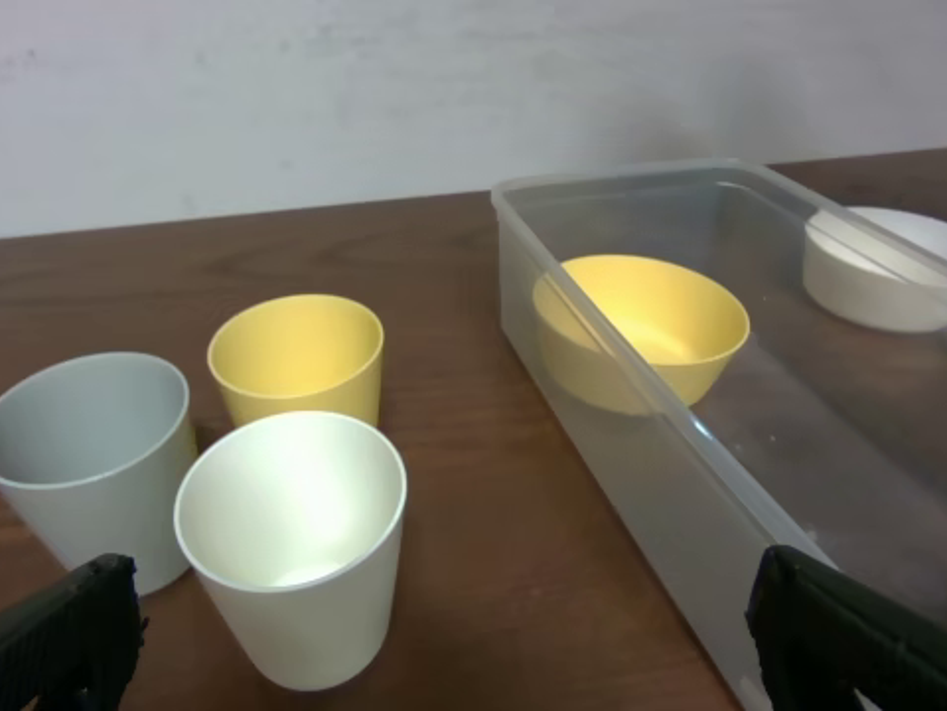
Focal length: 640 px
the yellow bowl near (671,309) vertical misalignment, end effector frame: down: 3in
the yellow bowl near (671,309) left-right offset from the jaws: right: 6in
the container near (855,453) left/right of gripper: right
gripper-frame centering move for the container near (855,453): right: 9in; down: 5in
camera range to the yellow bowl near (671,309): 15in
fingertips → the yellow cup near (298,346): 9in
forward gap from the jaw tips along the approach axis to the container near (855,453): 8in
